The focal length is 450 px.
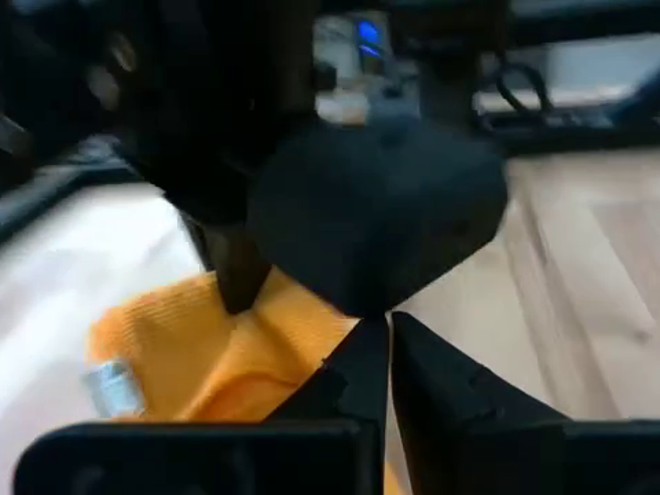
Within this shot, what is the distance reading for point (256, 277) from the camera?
16.2 cm

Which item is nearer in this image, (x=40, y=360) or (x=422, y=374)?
(x=422, y=374)

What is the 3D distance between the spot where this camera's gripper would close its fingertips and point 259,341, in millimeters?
67

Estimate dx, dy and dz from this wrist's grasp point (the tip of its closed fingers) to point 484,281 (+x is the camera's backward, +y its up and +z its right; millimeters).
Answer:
(-147, 0, 76)

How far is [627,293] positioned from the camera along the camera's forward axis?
228mm

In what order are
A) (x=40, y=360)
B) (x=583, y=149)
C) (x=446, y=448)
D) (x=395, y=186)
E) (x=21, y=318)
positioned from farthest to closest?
(x=583, y=149) > (x=21, y=318) > (x=40, y=360) > (x=395, y=186) > (x=446, y=448)

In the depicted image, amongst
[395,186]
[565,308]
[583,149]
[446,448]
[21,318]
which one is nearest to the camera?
[446,448]

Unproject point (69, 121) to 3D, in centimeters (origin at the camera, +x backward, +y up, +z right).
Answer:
(-8.3, 2.3, -4.8)

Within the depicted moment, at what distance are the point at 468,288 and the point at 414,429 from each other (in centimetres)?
18.7

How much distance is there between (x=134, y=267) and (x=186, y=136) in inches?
10.29

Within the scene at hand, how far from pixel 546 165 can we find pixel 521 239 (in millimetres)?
116

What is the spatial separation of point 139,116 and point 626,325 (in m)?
0.228

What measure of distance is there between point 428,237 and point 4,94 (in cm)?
7.9

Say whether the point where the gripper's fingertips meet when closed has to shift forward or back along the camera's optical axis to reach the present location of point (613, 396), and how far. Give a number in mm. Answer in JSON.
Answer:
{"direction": "forward", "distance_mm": 71}

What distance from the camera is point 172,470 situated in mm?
36

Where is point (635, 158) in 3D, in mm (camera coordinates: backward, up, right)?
(-352, 72, 250)

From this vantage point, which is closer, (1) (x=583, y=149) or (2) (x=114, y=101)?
(2) (x=114, y=101)

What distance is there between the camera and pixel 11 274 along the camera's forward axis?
35.5cm

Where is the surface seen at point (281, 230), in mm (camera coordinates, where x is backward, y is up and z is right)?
(-100, 4, -11)

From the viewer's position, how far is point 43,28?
0.259 feet

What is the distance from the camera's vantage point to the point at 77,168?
483mm

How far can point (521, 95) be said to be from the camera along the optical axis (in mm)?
395

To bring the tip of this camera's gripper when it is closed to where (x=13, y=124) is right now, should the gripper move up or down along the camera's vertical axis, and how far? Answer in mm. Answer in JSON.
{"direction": "up", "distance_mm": 42}

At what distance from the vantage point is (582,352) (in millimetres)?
202

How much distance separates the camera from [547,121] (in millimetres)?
373

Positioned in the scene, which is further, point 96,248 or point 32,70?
point 96,248

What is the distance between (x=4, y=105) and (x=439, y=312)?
0.679ft
